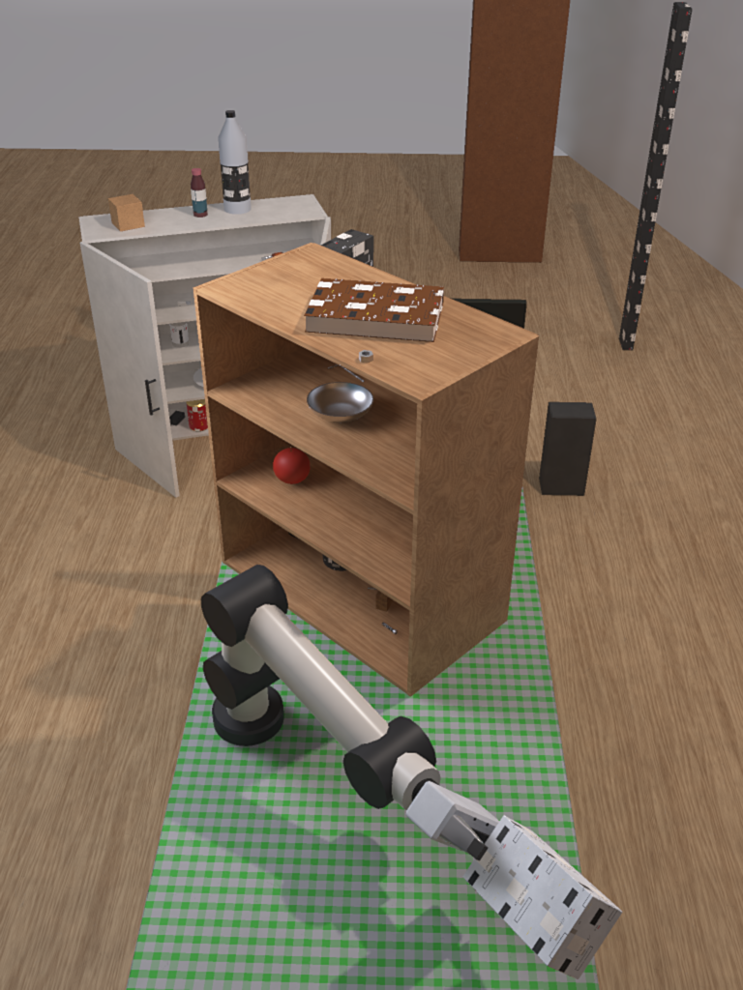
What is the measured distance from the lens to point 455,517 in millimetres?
1638

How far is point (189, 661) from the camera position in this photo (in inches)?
109.67

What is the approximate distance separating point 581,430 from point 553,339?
3.675 ft

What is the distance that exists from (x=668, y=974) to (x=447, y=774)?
2.721ft

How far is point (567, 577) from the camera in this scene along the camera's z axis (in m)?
3.07

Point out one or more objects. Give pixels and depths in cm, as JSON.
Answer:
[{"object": "box", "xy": [542, 898], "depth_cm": 122.3}, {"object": "bowl", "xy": [340, 401], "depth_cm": 179.8}]

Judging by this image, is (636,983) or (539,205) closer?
(636,983)

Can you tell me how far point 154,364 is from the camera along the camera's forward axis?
122.19 inches

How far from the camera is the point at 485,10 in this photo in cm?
424.2

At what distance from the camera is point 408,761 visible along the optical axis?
4.665 ft

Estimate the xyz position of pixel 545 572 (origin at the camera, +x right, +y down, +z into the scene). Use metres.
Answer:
(0.517, 0.232, 3.087)

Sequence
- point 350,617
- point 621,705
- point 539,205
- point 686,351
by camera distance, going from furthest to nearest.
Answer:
point 539,205, point 686,351, point 621,705, point 350,617

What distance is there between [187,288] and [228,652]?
7.246 feet

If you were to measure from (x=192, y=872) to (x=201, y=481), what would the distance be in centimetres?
205.3

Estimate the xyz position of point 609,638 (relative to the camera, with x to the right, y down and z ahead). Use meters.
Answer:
(0.659, 0.397, 2.864)

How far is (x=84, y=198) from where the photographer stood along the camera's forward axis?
18.159 feet

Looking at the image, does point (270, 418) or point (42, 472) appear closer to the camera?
point (270, 418)

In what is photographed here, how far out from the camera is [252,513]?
2.06 meters
